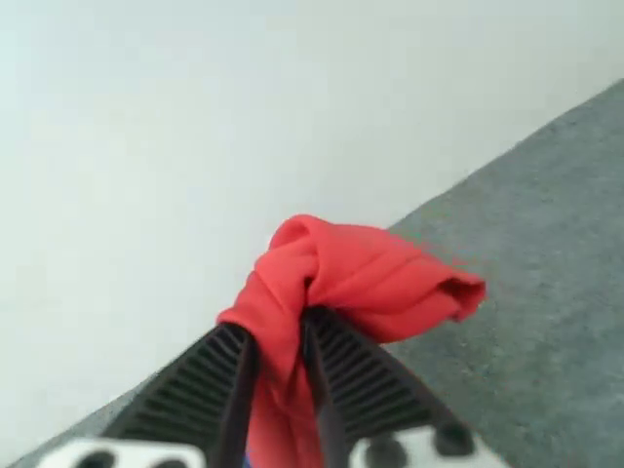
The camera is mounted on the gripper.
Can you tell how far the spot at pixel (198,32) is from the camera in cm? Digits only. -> 42
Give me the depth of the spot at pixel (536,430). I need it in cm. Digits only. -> 38
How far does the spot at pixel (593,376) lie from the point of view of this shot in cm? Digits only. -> 39
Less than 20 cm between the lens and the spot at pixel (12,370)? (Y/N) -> N
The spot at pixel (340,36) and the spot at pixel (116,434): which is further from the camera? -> spot at pixel (340,36)
